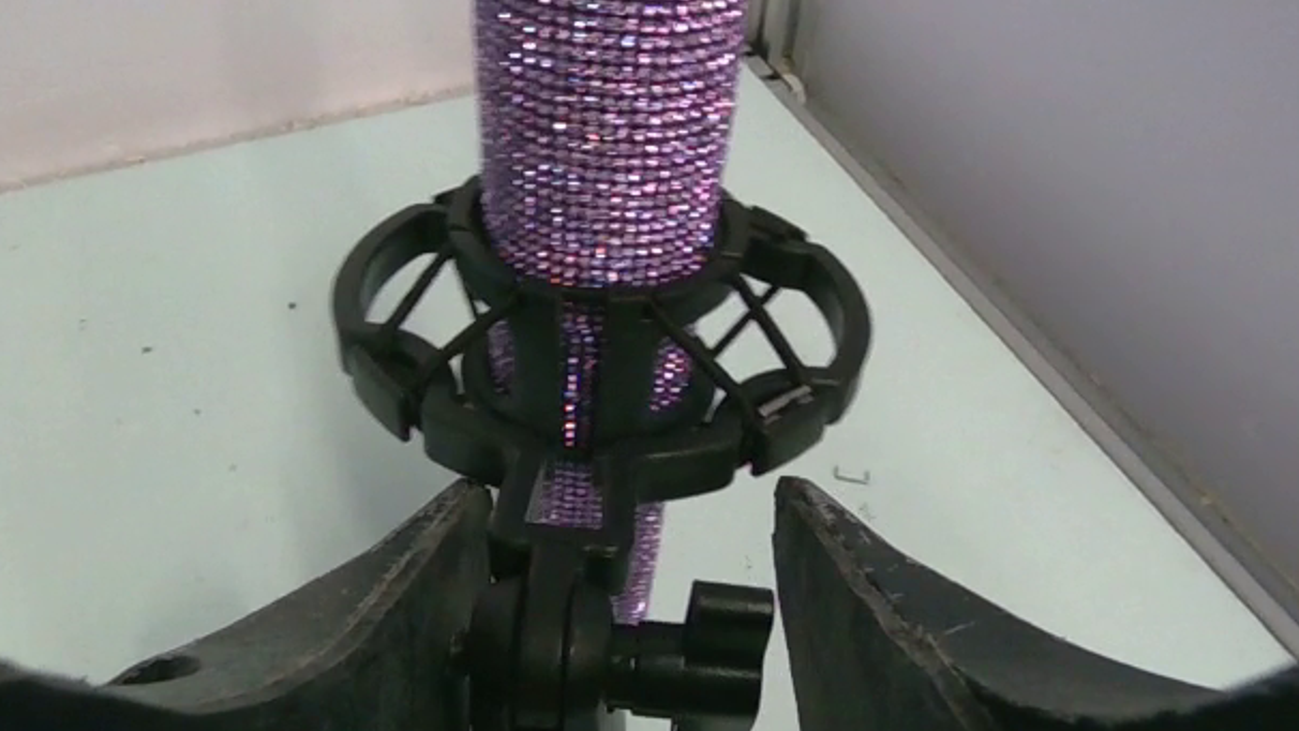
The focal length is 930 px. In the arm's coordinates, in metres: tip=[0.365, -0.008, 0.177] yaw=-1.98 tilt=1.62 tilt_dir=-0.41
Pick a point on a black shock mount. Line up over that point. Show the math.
Black shock mount: at (603, 359)
Where the gripper would land: (632, 500)
Error right in the picture ≈ -0.005 m
Error up in the picture ≈ 0.016 m
Picture right, in the arm's axes = (cos(yaw), sin(yaw)) = (cos(-1.98), sin(-1.98)) = (-0.398, -0.917)
Picture up, in the arm's axes = (-sin(yaw), cos(yaw)) = (0.917, -0.398)
Move = error right * picture right + error up * picture up = -0.005 * (-0.398, -0.917) + 0.016 * (0.917, -0.398) = (0.017, -0.002) m
Goal = tip + move = (0.365, -0.008) + (0.017, -0.002) = (0.382, -0.010) m
Length of the move = sqrt(0.017^2 + (-0.002)^2) = 0.017 m
Lined up already (within 0.02 m)? 0.017 < 0.02, so yes
